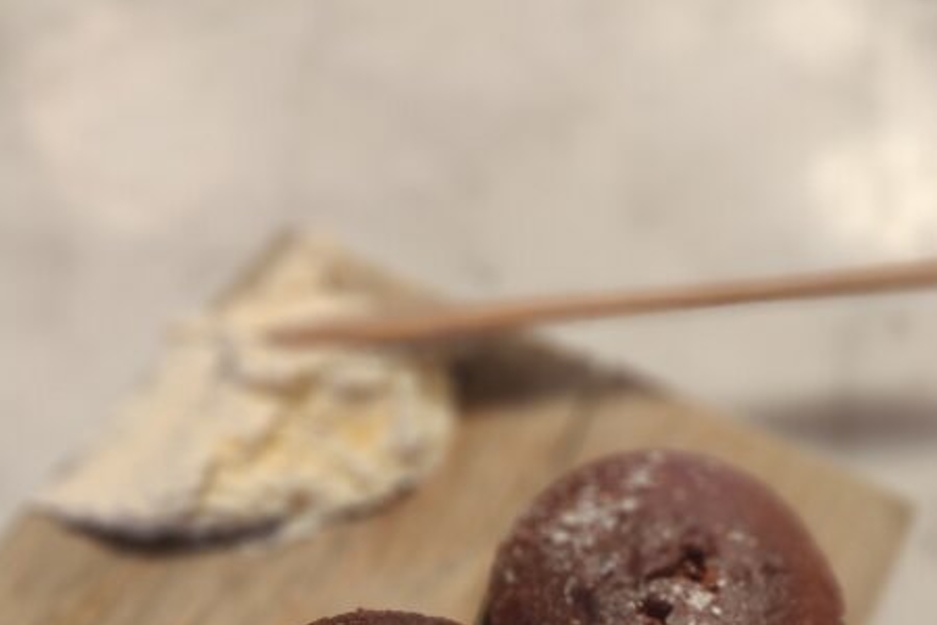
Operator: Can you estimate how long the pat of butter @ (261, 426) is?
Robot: ~0.08 m
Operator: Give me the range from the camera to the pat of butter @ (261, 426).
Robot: ~0.35 m
